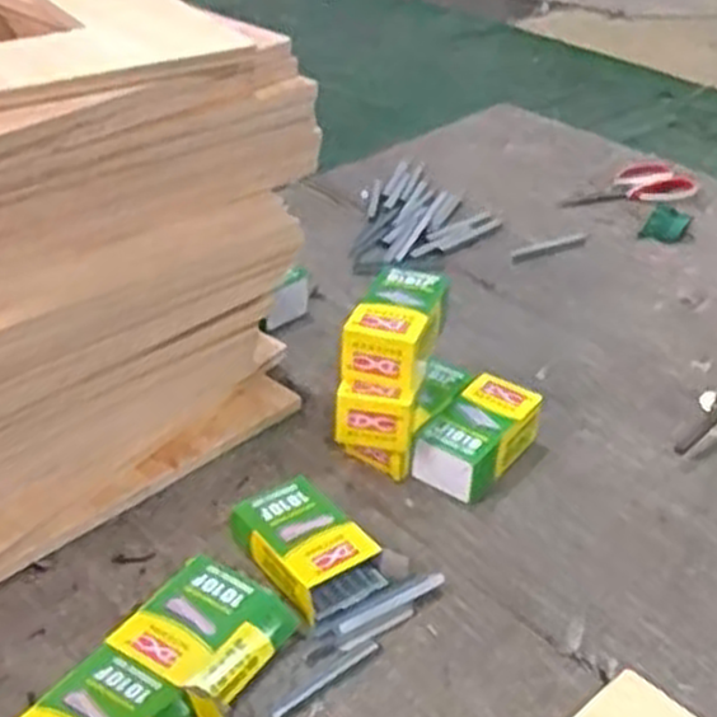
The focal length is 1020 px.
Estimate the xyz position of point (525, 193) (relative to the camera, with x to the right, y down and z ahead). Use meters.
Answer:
(0.220, -0.217, 1.390)

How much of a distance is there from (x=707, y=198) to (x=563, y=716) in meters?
0.897

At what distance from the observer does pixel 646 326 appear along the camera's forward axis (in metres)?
1.151

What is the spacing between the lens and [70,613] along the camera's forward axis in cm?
77.7

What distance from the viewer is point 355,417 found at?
0.875 metres

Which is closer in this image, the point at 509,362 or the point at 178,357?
the point at 178,357

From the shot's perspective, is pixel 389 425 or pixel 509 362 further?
pixel 509 362

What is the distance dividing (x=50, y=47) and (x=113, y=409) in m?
0.296

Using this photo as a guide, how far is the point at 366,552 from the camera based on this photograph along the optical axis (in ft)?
2.634

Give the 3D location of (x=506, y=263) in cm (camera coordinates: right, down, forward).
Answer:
(17.7, -11.3, 125.8)

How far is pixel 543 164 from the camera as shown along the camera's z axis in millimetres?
1482

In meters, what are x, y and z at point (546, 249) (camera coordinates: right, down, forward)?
(0.228, -0.132, 1.281)

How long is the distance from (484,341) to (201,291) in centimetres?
37.4

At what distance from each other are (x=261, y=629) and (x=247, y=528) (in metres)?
0.103

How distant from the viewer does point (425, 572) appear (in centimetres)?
81.7

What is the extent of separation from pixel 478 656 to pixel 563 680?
63mm

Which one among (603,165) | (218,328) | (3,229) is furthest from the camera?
(603,165)

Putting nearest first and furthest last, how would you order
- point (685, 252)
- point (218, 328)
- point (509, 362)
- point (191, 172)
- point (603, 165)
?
1. point (191, 172)
2. point (218, 328)
3. point (509, 362)
4. point (685, 252)
5. point (603, 165)

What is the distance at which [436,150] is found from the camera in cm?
149.6

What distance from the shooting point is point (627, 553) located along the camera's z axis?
2.803 ft

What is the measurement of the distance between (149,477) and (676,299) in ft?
2.116

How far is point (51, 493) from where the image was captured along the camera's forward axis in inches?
33.07

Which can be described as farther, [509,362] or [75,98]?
[509,362]
